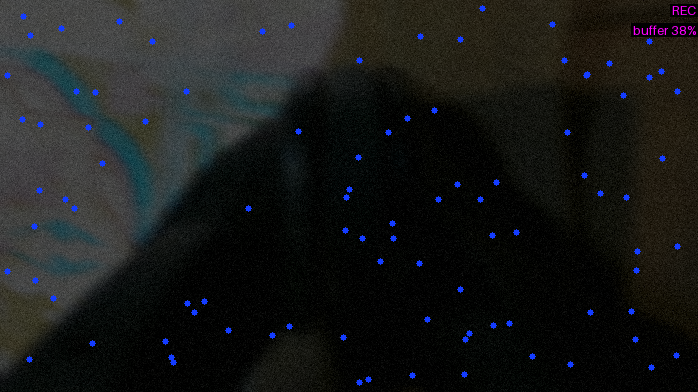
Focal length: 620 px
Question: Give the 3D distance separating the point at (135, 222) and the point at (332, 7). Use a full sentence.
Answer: The 3D distance between the point at (135, 222) and the point at (332, 7) comes to 0.063 metres.

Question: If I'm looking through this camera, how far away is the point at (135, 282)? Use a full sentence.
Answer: The camera sees the point at (135, 282) at a depth of 0.072 metres.

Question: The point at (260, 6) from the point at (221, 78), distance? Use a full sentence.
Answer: The point at (260, 6) and the point at (221, 78) are 0.018 metres apart.

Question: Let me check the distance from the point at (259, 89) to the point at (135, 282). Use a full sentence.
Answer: The real-world distance between the point at (259, 89) and the point at (135, 282) is approximately 0.068 metres.

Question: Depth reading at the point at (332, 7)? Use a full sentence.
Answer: The point at (332, 7) lies at roughly 0.129 metres from the camera.

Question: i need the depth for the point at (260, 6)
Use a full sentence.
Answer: The camera is separated from the point at (260, 6) by 0.129 metres.

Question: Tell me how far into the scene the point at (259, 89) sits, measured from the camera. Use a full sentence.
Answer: Looking through the camera, the point at (259, 89) is about 0.131 metres away.

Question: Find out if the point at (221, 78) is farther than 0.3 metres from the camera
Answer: No

